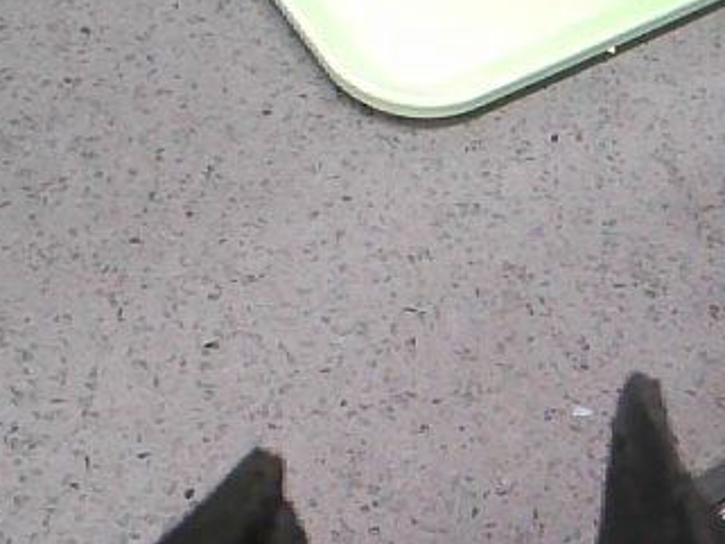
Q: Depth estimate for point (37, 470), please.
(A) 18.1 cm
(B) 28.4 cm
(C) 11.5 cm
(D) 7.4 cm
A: B
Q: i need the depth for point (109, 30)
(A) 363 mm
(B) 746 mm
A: A
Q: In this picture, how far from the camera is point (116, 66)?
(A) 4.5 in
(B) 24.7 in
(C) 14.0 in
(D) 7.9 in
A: C
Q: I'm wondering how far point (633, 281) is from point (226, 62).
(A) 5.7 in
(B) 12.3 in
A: A
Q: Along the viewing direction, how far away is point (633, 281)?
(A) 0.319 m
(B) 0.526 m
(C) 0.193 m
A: A
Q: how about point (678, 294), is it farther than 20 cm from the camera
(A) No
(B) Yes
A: B
